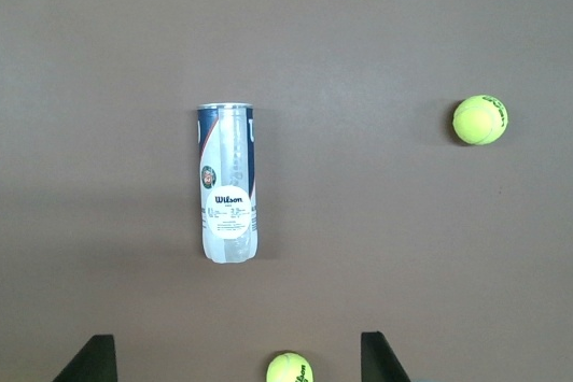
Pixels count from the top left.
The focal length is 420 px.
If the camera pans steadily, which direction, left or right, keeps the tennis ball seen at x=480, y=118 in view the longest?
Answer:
right
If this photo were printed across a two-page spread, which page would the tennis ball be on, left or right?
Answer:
right
